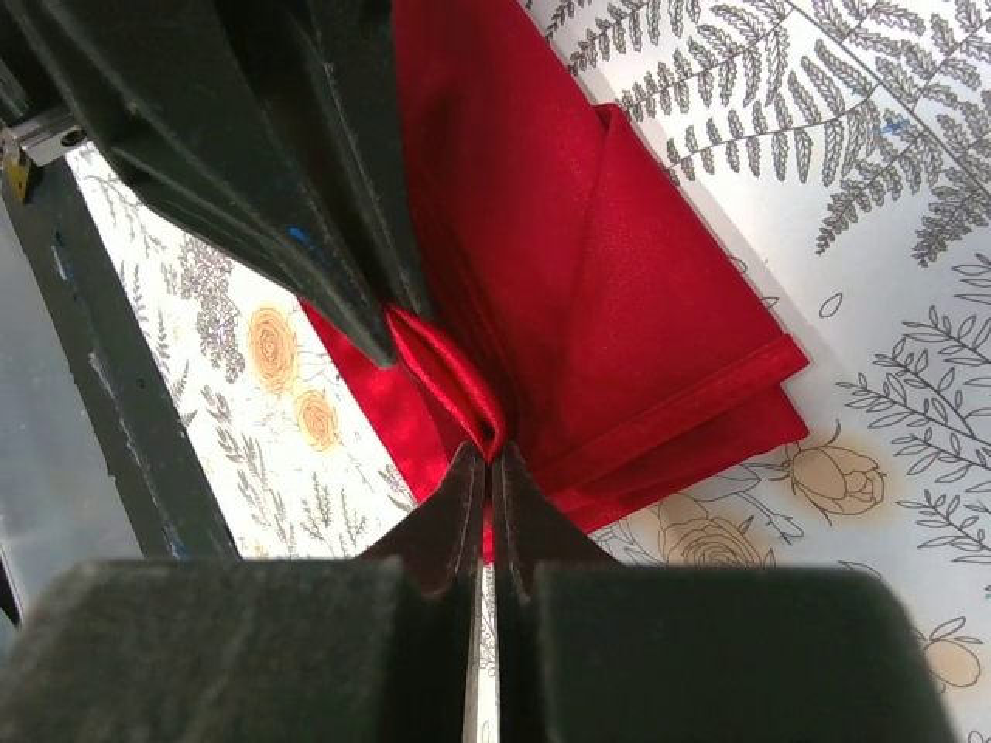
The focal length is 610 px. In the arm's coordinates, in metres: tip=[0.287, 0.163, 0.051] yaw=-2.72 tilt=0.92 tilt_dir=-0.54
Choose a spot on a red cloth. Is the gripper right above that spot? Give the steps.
Red cloth: pixel (607, 341)
Where the gripper would land: (542, 437)
Gap right in the picture ≈ 0.018 m
Gap up in the picture ≈ 0.027 m
Picture right, in the arm's axes = (cos(yaw), sin(yaw)) = (cos(-2.72), sin(-2.72)) = (-0.912, -0.409)
Picture up, in the arm's axes = (-sin(yaw), cos(yaw)) = (0.409, -0.912)
Move = gap right × picture right + gap up × picture up = 0.018 × (-0.912, -0.409) + 0.027 × (0.409, -0.912) = (-0.005, -0.032) m
New position = tip + move = (0.287, 0.163) + (-0.005, -0.032) = (0.282, 0.131) m
Distance to move = √((-0.005)² + (-0.032)²) = 0.032 m
Lined up (within 0.02 m)? 0.032 ≥ 0.02, so no
